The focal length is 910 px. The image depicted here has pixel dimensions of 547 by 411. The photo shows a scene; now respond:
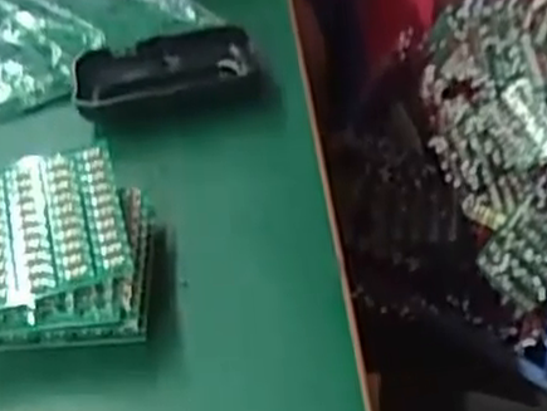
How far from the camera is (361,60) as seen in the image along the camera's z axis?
52.71 inches

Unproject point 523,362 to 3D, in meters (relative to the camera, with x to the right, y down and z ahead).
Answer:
(0.237, 0.149, 0.861)

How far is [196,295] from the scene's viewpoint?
46.9 centimetres

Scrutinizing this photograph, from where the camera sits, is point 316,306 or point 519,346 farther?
point 519,346

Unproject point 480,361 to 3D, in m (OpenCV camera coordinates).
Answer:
(0.200, 0.150, 0.876)

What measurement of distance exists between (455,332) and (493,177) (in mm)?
161

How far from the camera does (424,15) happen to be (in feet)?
4.407

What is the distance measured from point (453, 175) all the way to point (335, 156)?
12.3 centimetres

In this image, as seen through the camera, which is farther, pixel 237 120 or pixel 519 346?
pixel 519 346

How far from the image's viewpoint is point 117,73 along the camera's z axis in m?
0.571

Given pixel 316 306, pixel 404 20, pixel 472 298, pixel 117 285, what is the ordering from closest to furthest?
pixel 117 285, pixel 316 306, pixel 472 298, pixel 404 20

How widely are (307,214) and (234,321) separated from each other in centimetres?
8.8

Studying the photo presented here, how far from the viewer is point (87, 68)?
57.1cm

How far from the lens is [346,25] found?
130.1 centimetres

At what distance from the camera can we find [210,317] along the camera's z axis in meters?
0.470

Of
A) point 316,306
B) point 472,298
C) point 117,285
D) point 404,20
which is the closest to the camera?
point 117,285

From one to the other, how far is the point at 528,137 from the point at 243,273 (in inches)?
19.39

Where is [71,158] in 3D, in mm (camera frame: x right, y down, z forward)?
(-101, -23, 459)

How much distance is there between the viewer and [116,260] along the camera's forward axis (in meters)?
0.424

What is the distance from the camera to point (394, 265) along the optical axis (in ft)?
2.978

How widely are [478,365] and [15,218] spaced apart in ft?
1.825

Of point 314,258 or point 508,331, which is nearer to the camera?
point 314,258

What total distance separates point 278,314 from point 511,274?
426 millimetres
